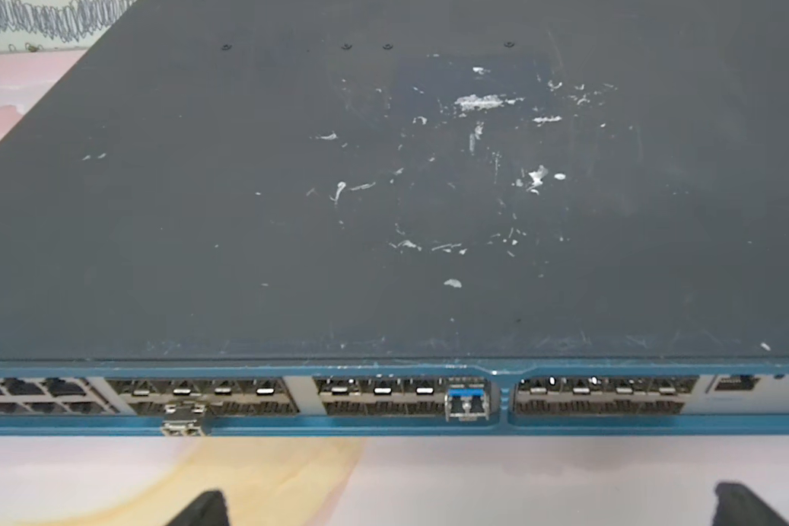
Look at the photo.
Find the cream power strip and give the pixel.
This photo doesn't show any cream power strip.
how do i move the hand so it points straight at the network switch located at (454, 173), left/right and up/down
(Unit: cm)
left 0.7 cm, then up 0.9 cm
